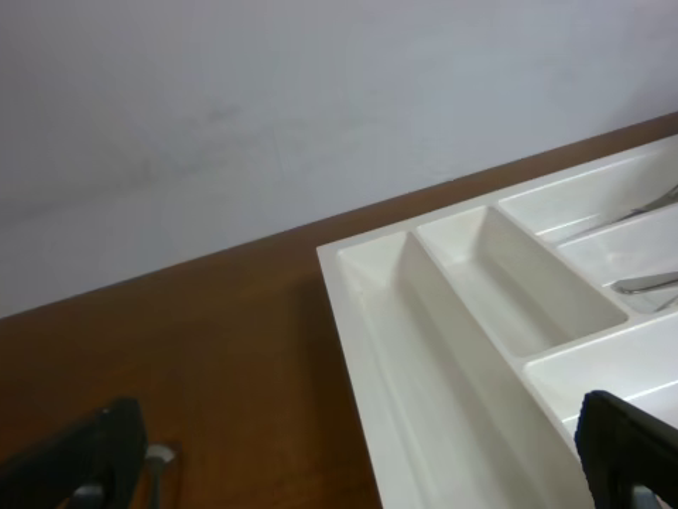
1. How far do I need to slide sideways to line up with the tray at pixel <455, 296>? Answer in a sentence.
Lining my fingers up with the tray takes a sideways move of 67 mm to the right.
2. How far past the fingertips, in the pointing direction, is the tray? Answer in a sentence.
In the gripper's forward direction, the gap from the tips to the tray measures 219 mm.
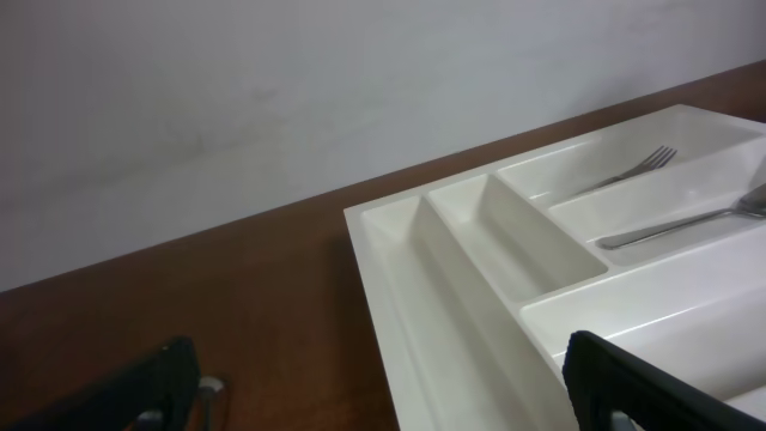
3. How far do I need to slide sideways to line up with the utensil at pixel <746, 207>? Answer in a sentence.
Lining my fingers up with the utensil at pixel <746, 207> takes a sideways move of 340 mm to the right.
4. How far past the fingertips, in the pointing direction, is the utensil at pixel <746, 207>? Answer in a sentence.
In the gripper's forward direction, the gap from the tips to the utensil at pixel <746, 207> measures 259 mm.
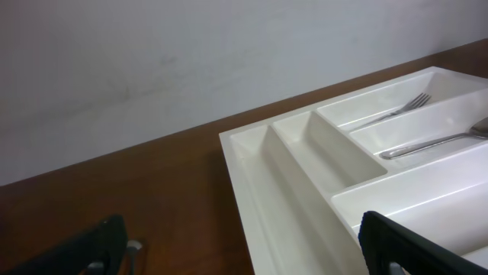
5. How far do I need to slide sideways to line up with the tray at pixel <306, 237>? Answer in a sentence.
Lining my fingers up with the tray takes a sideways move of 70 mm to the right.
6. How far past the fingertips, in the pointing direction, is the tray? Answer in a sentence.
In the gripper's forward direction, the gap from the tips to the tray measures 133 mm.
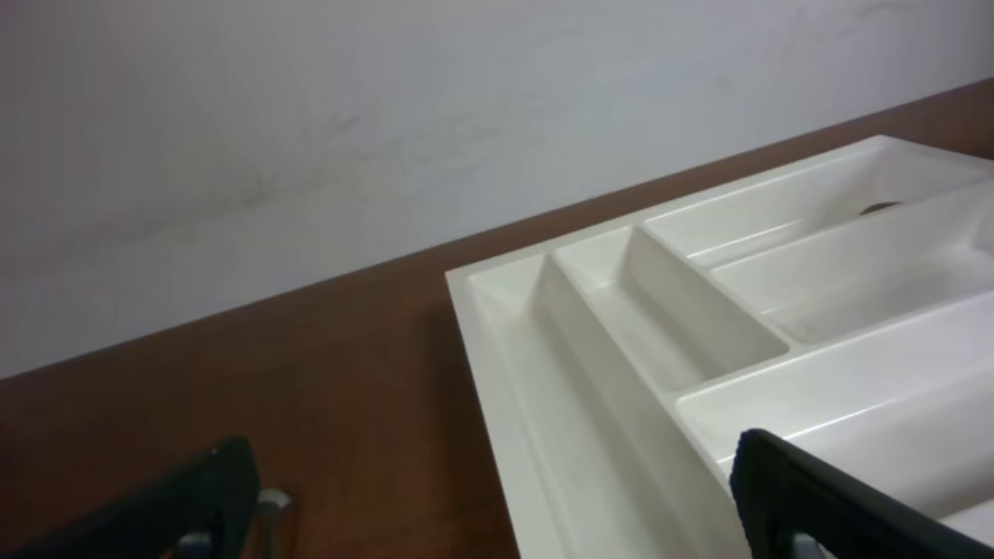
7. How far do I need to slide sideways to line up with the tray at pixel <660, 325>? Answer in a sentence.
Lining my fingers up with the tray takes a sideways move of 126 mm to the right.
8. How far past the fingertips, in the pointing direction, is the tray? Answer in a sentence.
In the gripper's forward direction, the gap from the tips to the tray measures 268 mm.
